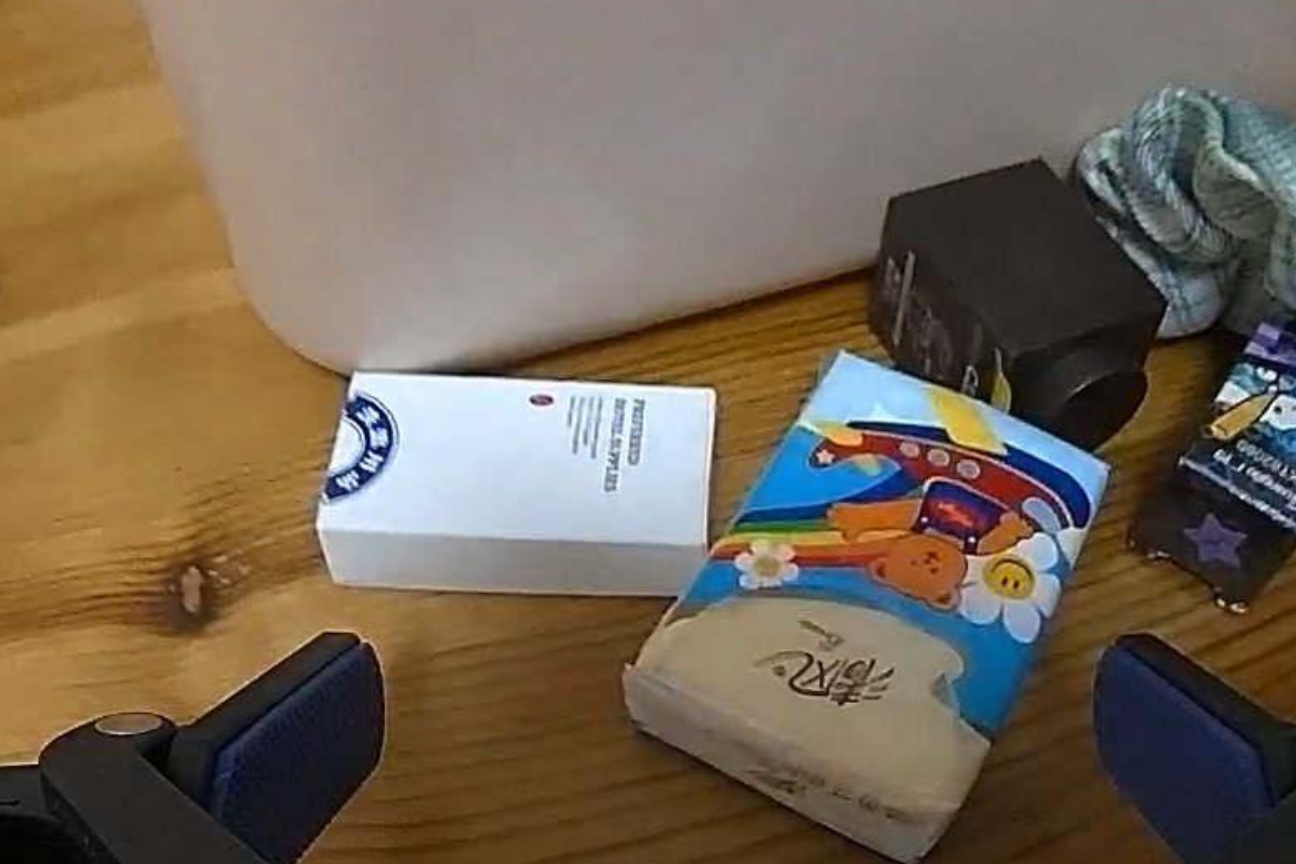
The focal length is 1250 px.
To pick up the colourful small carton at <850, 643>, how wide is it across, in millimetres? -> Around 46 mm, I'd say.
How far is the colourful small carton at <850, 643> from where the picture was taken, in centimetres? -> Roughly 16.0 cm from the viewpoint.
